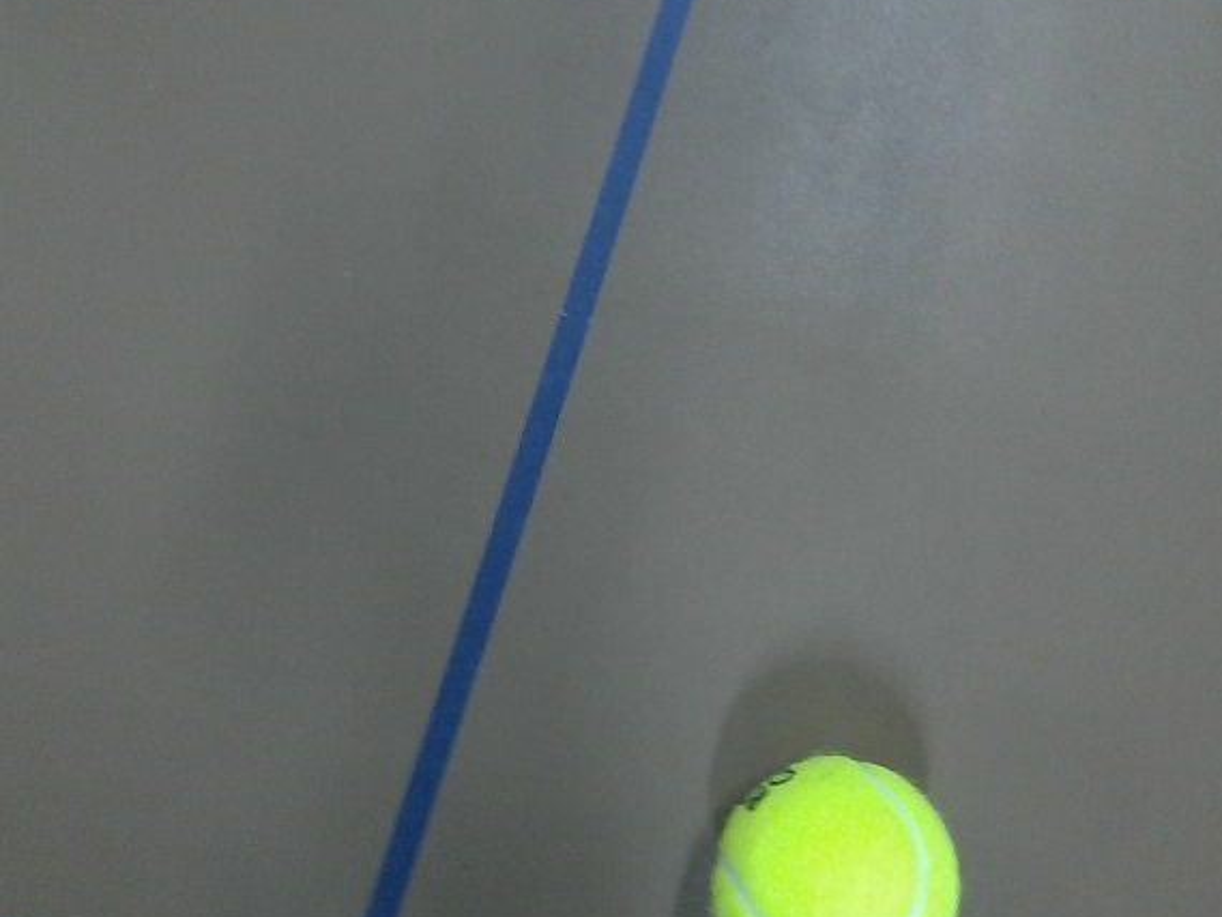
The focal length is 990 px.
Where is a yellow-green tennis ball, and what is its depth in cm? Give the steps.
Location: (832, 845)
Edge pixels: (720, 842), (950, 842)
Size in pixels = 950 - 720 = 230 px
Actual size ≈ 6.5 cm
Distance = focal length * actual size / size in pixels = 990 * 6.5 / 230 = 28.0 cm
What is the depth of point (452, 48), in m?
0.334
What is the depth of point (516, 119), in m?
0.333
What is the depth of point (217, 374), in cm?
32.2
